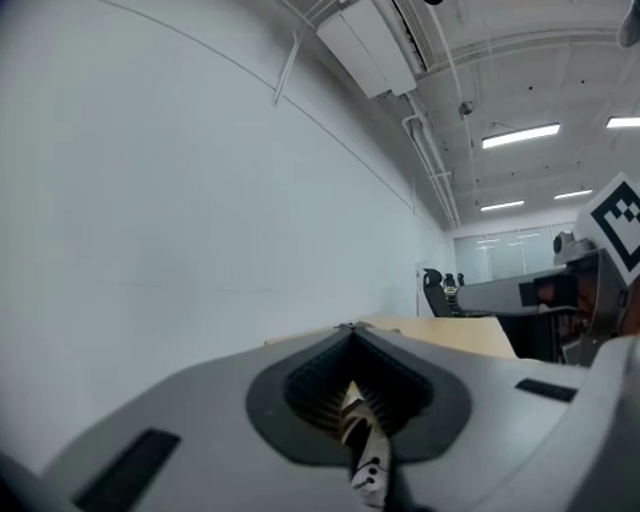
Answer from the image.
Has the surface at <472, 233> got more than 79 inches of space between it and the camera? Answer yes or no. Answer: yes
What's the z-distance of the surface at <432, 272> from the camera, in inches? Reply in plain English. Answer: That's 57.7 inches.
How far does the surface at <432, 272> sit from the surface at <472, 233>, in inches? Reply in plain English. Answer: 166.4 inches
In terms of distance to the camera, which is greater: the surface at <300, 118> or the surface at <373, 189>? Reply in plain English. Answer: The surface at <373, 189> is further.
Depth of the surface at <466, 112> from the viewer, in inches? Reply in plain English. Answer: It's roughly 47.0 inches from the lens.
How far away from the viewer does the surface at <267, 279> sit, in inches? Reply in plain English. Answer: Maybe 33.1 inches.
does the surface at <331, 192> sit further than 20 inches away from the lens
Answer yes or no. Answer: yes
